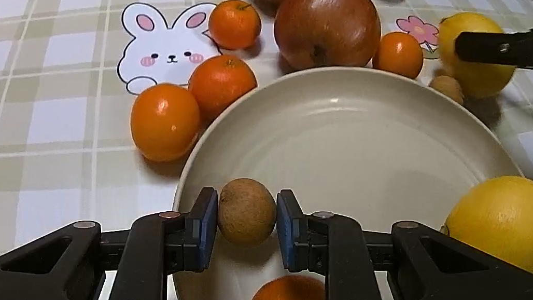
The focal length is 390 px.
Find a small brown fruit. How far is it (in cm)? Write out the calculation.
Location: (244, 205)
Edge pixels: (246, 178), (246, 246)
Apparent size = 246 − 178 = 68 px
True size ≈ 2.5 cm
Depth = focal length × true size ÷ apparent size = 390 × 2.5 ÷ 68 = 14.3 cm
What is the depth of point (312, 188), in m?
0.189
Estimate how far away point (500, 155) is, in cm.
18.2
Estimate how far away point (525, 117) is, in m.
0.248
